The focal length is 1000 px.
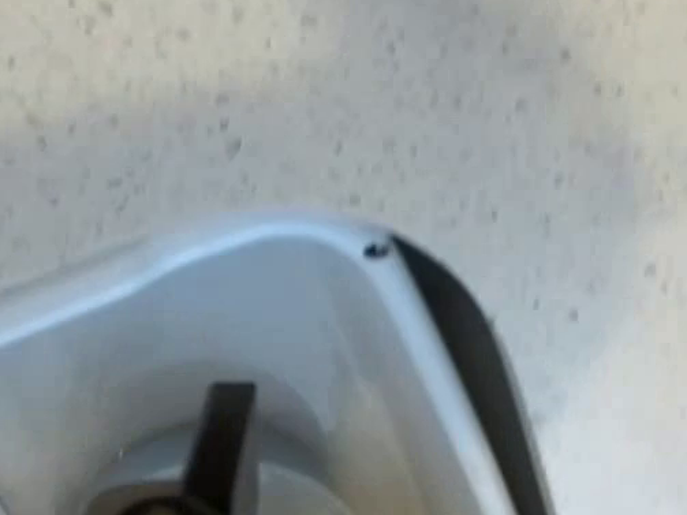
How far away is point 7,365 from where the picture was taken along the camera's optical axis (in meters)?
0.41

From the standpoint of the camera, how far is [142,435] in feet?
1.44

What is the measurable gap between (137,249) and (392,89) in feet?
0.32

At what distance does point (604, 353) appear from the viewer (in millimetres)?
389

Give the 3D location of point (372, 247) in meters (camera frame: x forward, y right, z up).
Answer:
(0.341, 0.010, 0.003)

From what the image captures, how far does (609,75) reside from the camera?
343mm

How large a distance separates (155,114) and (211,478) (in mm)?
204

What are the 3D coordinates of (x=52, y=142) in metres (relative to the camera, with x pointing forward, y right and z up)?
(0.308, -0.089, 0.035)

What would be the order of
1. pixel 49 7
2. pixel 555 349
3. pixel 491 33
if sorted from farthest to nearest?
pixel 555 349 > pixel 491 33 > pixel 49 7

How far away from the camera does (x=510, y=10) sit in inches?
12.83

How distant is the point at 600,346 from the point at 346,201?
0.402 feet

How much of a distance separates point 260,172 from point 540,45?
10.1 centimetres

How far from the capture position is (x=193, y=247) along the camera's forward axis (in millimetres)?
331

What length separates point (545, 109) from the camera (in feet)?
1.12

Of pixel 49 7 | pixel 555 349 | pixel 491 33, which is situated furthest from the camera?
pixel 555 349

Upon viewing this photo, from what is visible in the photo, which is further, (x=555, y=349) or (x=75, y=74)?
(x=555, y=349)

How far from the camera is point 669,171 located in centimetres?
36.3

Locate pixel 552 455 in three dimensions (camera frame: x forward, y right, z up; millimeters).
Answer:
(405, 85, -81)

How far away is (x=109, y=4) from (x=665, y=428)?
0.901ft

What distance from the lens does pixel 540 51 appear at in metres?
0.33

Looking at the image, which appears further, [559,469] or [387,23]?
[559,469]

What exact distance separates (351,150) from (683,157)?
4.84 inches

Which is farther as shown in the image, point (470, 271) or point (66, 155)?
point (470, 271)
